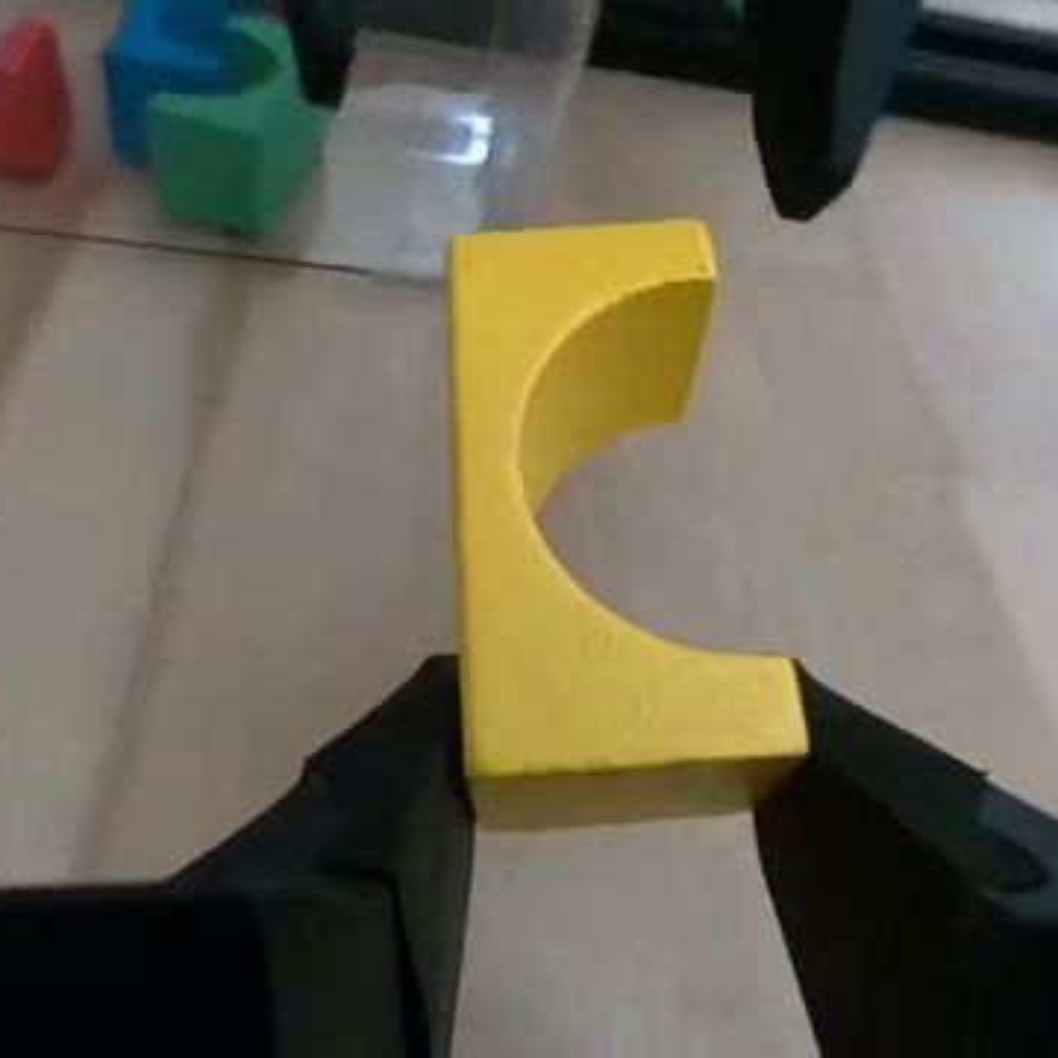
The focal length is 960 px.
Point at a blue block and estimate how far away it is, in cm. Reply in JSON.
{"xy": [166, 42], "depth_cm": 25.9}
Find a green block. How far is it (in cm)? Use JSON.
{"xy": [239, 142], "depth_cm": 24.8}
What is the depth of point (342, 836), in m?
0.065
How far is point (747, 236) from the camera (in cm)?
31.8
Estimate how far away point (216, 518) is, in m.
0.205
